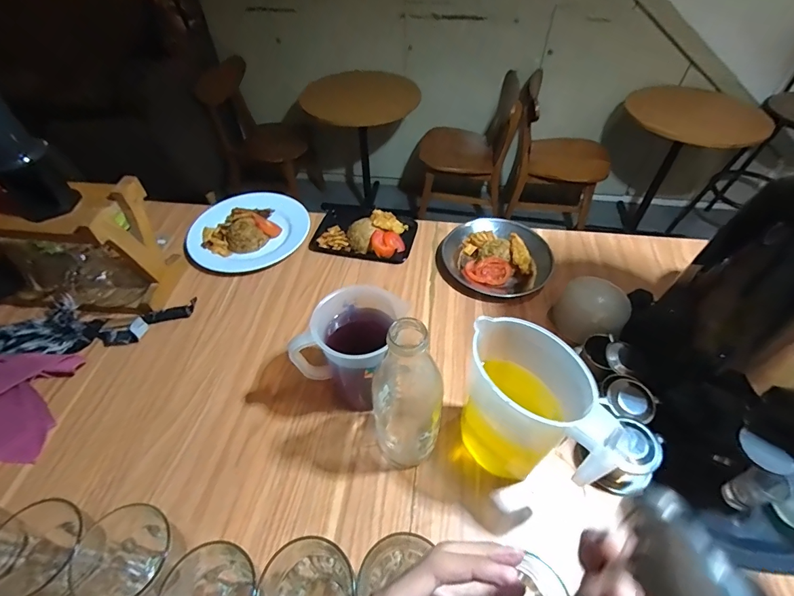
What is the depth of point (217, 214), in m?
0.841
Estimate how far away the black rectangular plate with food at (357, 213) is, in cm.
85.2
